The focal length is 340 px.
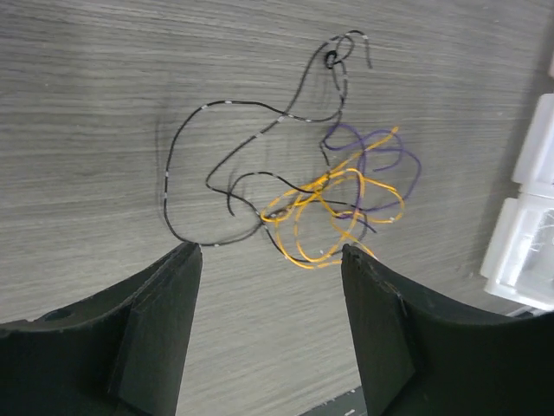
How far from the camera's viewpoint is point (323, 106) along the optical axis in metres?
0.241

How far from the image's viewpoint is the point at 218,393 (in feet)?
0.878

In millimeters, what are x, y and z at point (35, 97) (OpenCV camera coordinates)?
(-115, -53, 159)

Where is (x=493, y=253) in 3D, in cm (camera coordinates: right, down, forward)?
(25.5, 5.2, 39.8)

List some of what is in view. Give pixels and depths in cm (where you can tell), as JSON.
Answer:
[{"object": "black cable", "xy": [207, 181]}, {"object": "white compartment tray", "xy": [528, 251], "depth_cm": 37.4}]

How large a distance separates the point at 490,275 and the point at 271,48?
35.9 centimetres

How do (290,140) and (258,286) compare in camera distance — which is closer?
(290,140)

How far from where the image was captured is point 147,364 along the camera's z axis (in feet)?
0.282

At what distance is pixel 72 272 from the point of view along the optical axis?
18.9 centimetres

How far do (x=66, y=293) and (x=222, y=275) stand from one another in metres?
0.094

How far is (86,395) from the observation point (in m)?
0.063

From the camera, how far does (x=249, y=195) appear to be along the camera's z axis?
231mm

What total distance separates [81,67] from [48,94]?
0.020m

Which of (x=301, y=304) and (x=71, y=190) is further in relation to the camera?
(x=301, y=304)

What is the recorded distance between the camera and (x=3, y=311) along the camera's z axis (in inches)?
6.98

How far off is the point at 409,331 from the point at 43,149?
0.181 metres

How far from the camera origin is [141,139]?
0.188m

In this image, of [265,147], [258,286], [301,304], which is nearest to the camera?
[265,147]
